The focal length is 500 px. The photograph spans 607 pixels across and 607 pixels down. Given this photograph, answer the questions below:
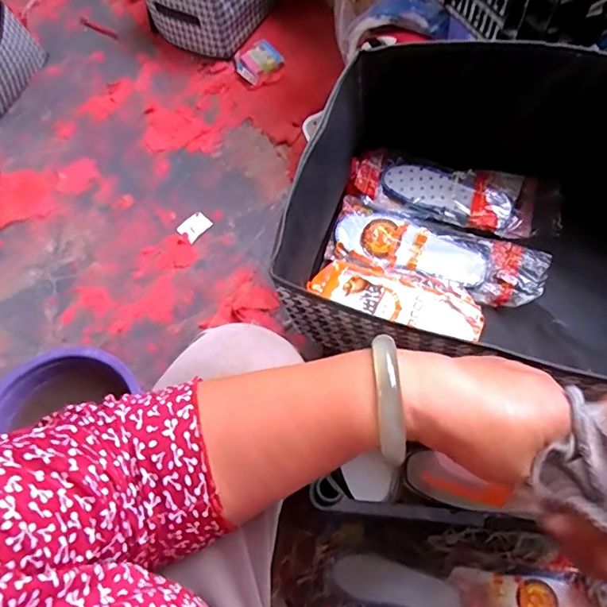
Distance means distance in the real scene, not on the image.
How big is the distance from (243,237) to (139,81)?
62.5 cm

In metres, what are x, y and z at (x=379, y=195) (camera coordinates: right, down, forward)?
(0.100, -0.142, 0.657)

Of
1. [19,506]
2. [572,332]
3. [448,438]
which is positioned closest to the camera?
[19,506]

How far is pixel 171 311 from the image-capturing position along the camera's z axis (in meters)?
1.01

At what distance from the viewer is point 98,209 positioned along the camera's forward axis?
45.47 inches

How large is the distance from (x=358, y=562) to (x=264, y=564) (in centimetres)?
38.3

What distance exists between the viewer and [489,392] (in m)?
0.28

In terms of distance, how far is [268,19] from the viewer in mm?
1336

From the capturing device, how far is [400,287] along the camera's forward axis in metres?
0.59

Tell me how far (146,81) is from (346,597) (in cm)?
127.5

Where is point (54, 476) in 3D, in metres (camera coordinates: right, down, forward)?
(-0.125, 0.087, 0.250)

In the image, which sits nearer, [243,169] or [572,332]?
[572,332]

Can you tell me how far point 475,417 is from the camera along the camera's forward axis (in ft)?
0.87

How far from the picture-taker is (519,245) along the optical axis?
0.60m

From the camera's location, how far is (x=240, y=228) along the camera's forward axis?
40.92 inches

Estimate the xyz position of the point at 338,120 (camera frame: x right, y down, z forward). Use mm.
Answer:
(37, -194, 526)

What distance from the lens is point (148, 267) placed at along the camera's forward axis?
3.409 ft

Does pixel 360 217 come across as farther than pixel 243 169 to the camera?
No

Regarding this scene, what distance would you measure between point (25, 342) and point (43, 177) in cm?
42.9

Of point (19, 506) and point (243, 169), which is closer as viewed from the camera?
point (19, 506)

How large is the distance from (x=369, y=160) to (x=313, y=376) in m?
0.45

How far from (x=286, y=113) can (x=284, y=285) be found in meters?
0.84

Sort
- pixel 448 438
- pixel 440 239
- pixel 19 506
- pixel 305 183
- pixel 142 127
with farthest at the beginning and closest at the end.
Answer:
pixel 142 127, pixel 440 239, pixel 305 183, pixel 448 438, pixel 19 506
